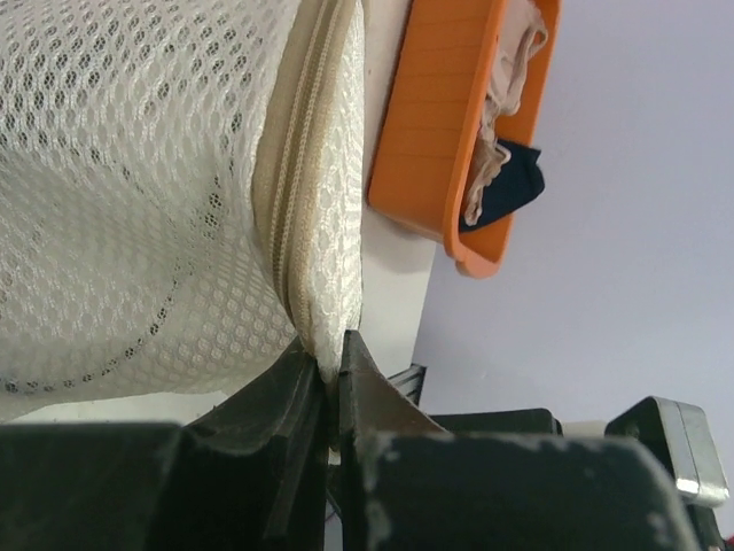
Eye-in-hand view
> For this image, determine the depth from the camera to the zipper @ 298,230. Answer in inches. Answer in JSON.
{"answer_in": 4.6}
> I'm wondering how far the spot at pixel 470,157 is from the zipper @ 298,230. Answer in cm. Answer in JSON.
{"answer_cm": 34.8}
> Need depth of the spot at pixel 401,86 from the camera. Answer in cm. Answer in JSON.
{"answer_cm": 49.0}
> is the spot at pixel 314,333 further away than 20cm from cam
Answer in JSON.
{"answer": false}
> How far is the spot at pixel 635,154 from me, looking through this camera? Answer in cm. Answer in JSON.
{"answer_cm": 68.6}
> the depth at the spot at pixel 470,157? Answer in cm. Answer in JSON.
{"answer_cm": 43.7}
